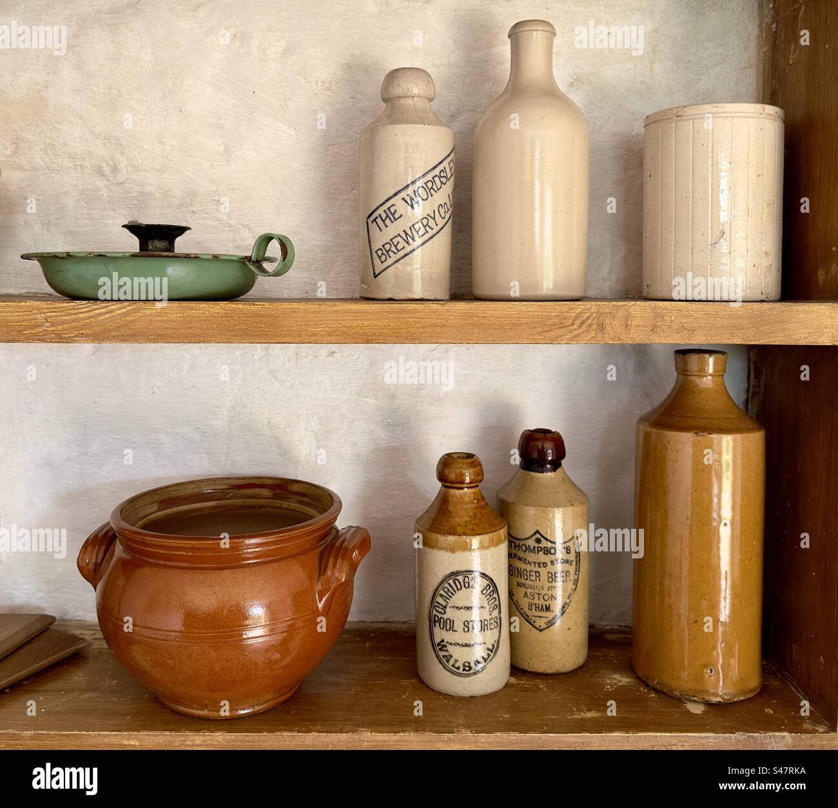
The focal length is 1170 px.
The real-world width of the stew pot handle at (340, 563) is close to 1 inch.
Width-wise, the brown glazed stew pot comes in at 8 inches.
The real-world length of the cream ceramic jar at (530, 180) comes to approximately 8 inches.
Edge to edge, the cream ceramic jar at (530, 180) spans 3 inches.
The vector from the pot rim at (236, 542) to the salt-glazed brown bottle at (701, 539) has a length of 14 inches.
